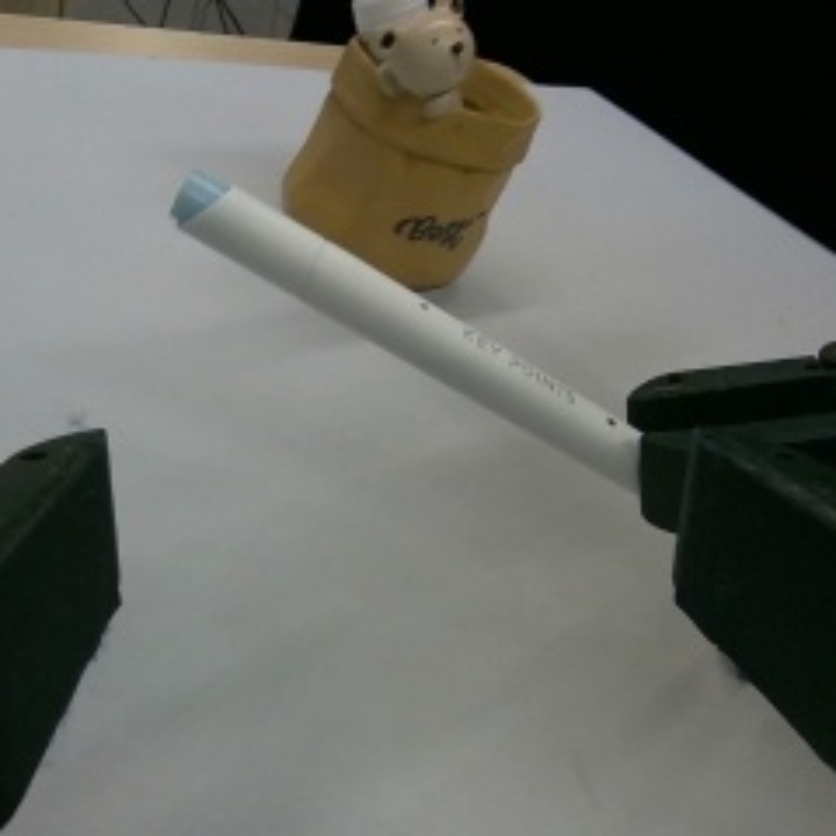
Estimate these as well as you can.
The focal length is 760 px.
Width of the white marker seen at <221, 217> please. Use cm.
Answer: I'd say 1.1 cm.
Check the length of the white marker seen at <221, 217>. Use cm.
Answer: Around 10.6 cm long.
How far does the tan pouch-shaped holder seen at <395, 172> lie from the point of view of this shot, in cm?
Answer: About 26.6 cm from the camera.
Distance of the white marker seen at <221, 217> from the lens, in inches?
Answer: Close to 5.5 in.
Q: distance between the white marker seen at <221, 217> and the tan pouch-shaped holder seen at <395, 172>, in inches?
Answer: 5.6 in
